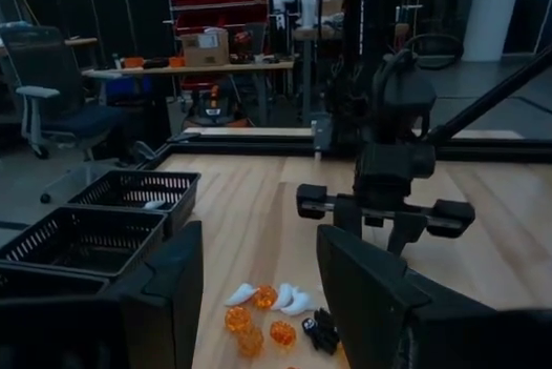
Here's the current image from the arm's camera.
How far is it from the fingertips to the black basket at (93, 242) in mm? No need to be exact. Digits only. Answer: 390
